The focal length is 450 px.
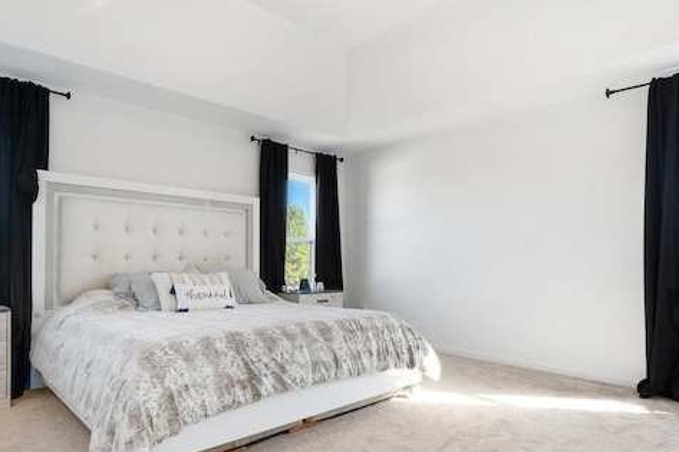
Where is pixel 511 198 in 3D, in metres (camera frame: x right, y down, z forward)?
(1.61, -0.24, 4.31)

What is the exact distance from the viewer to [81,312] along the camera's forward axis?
2915 mm

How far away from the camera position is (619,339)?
359cm

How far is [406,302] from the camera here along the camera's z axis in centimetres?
509

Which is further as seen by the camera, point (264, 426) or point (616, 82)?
point (616, 82)

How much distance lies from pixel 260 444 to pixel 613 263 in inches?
121

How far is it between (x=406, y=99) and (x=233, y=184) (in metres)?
1.92

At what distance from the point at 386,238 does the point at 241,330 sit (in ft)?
10.6

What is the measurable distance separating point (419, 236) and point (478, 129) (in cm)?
125

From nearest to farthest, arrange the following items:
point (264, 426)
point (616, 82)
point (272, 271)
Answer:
point (264, 426)
point (616, 82)
point (272, 271)

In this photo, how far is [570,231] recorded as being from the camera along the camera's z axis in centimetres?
392

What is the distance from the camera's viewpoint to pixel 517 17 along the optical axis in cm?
363

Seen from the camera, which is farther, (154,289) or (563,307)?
(563,307)

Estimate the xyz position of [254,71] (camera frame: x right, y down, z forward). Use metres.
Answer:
(-0.76, -1.37, 4.05)

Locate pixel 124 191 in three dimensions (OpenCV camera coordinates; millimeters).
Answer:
(-1822, -285, 3713)

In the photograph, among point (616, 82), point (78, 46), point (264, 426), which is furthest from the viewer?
point (616, 82)

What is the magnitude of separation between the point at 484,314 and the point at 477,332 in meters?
0.19

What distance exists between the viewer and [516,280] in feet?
13.9

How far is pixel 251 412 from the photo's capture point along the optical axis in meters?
2.20

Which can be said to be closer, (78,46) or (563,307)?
(78,46)

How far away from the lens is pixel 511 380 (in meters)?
3.61

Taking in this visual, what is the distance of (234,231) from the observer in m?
4.45

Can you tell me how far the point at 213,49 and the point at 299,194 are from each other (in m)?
2.08
